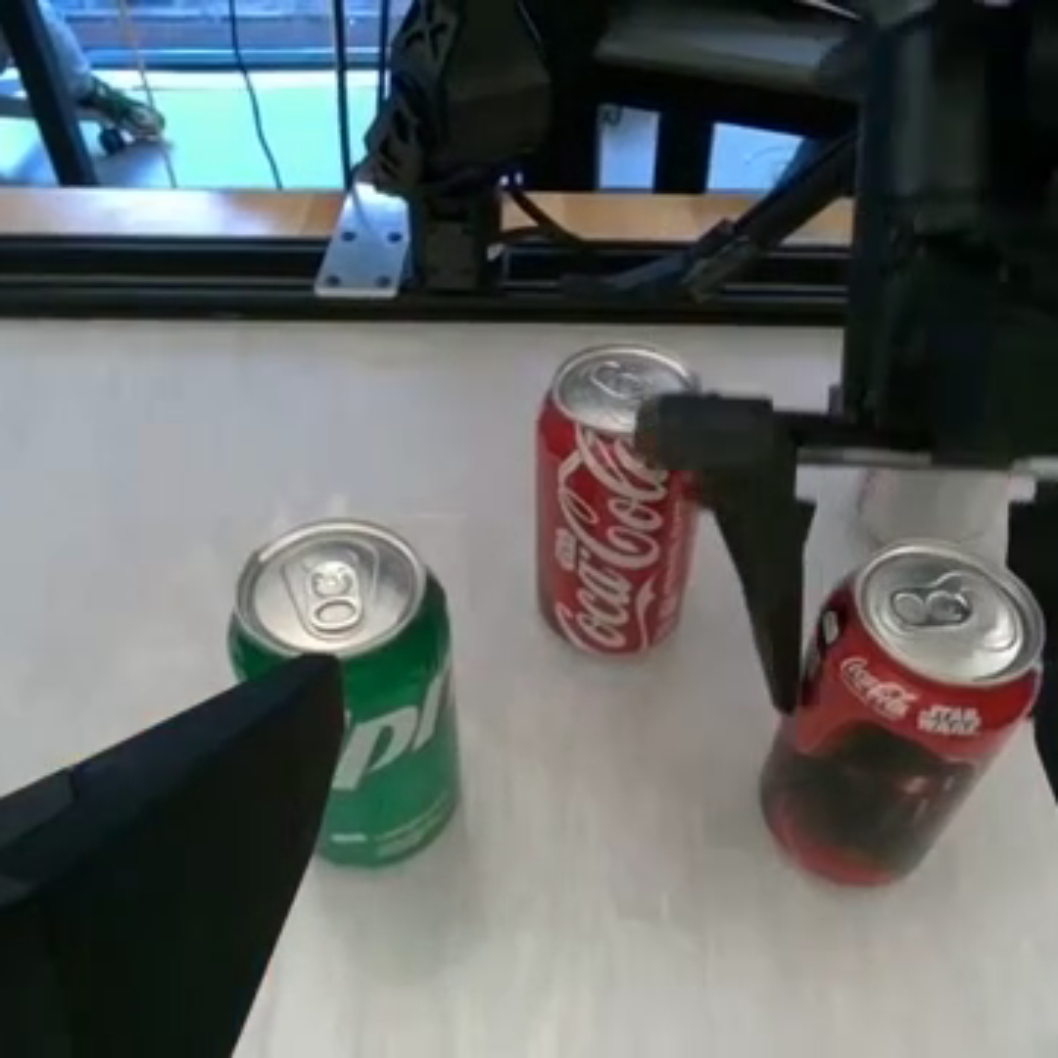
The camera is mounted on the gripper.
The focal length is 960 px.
(1) A speaker who always confuses left and right asks for 'the right one' of the green can at pixel (336, 592) and the red cola can at pixel (918, 700) in this picture. Which do they actually want, the red cola can at pixel (918, 700) or the green can at pixel (336, 592)?
(a) the red cola can
(b) the green can
Solution: (b) the green can
(2) Suppose a robot must pull the green can at pixel (336, 592), not push it, so it lines up with the image centre. Which side of the green can at pixel (336, 592) should the gripper hold, left or right?
(a) left
(b) right
Solution: (b) right
(3) Would taping a card over the left half of the image leave the red cola can at pixel (918, 700) mostly uncovered?
(a) yes
(b) no
Solution: (a) yes
